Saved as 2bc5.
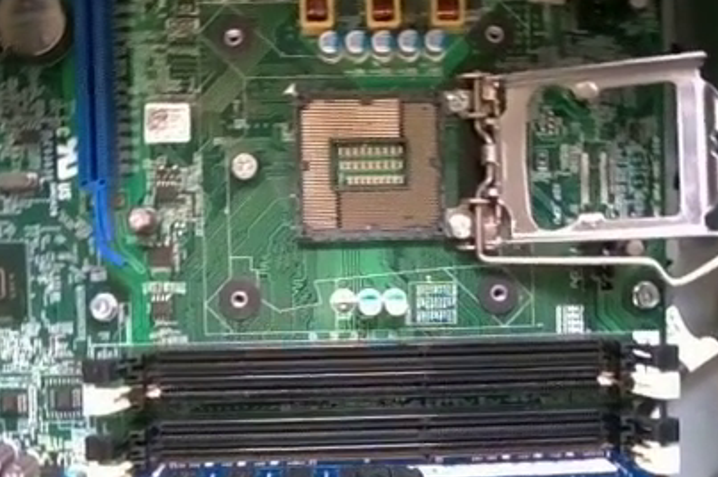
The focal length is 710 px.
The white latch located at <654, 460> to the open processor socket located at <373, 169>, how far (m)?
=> approximately 0.111 m
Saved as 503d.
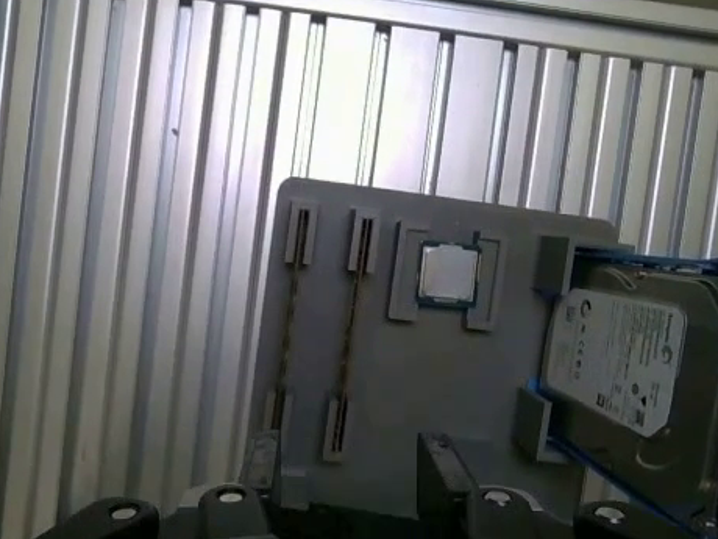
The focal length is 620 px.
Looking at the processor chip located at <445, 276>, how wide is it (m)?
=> approximately 0.033 m
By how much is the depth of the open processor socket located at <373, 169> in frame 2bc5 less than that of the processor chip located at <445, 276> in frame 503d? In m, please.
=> 0.156 m
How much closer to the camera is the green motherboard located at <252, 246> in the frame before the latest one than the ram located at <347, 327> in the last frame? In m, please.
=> 0.166 m
